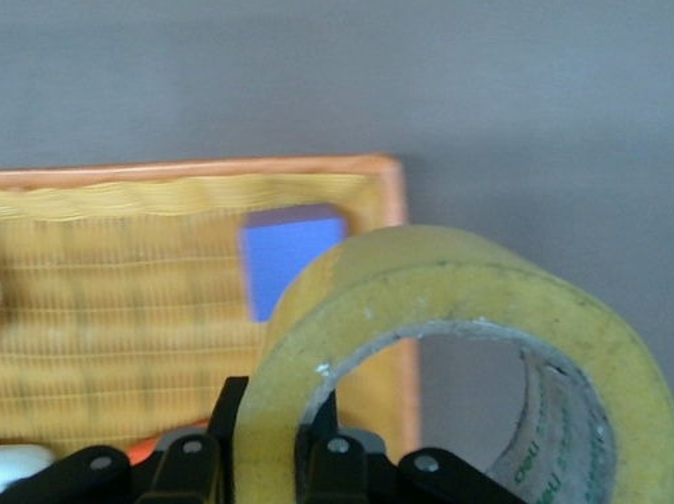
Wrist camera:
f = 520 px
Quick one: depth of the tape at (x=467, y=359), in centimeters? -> That's 41.5 cm.
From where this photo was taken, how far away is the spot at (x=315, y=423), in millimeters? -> Somewhere near 130 mm.
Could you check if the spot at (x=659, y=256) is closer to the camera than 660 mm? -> Yes
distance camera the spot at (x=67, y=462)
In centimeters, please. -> Estimated at 11.1 cm.
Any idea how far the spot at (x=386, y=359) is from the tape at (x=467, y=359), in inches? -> That's roughly 3.8 in.
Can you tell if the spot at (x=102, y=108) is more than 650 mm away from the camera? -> No
